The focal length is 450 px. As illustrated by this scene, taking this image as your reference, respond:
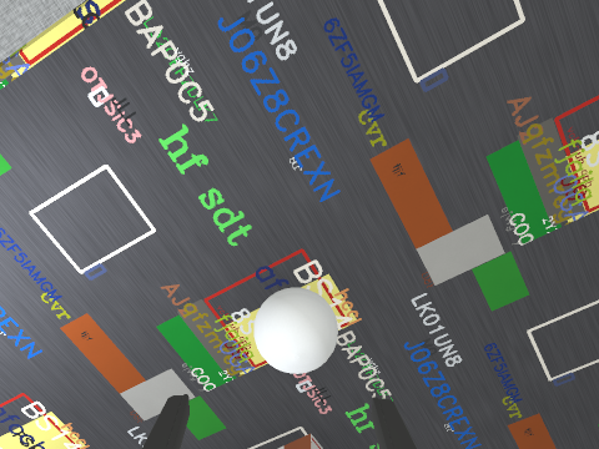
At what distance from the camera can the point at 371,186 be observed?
0.223 m

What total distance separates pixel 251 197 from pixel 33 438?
219mm

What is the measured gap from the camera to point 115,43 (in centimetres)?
19.3

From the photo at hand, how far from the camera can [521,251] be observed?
0.240m

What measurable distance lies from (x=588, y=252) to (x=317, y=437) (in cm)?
18.9

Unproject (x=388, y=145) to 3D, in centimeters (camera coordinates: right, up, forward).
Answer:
(4.2, 3.8, 21.6)

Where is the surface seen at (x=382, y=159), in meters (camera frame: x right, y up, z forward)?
(0.040, 0.032, 0.218)

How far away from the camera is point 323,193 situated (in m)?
0.224

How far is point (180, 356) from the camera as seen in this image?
0.258 metres

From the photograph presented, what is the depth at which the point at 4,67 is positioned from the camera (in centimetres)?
19.5

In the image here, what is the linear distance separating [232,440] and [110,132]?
0.668 feet

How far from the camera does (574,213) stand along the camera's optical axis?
0.233 metres

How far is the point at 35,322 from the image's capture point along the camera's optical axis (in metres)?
0.246

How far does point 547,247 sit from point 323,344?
0.128m

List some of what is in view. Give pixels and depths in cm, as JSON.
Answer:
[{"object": "ball", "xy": [296, 331], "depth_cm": 20.7}]
